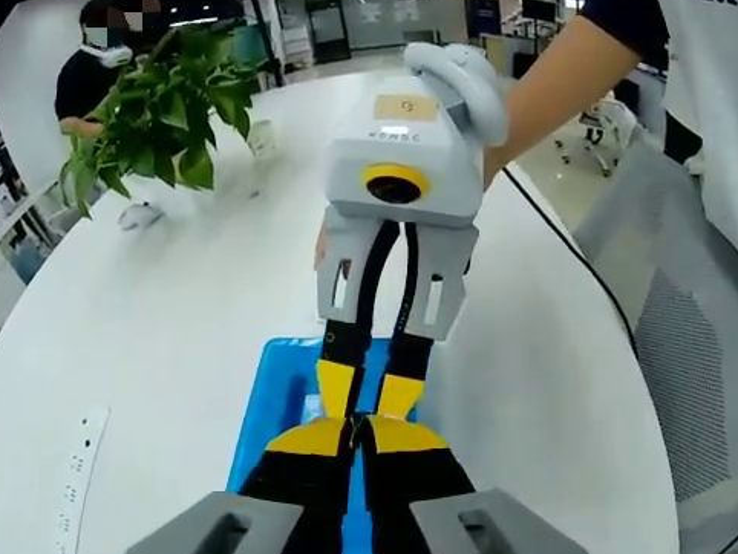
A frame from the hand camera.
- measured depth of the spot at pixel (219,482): 21.3 centimeters.
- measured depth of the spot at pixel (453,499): 5.7 centimeters.
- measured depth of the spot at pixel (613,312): 28.0 centimeters.
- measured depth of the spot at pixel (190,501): 19.8 centimeters.
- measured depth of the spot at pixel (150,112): 33.4 centimeters.
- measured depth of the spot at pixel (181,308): 36.9 centimeters.
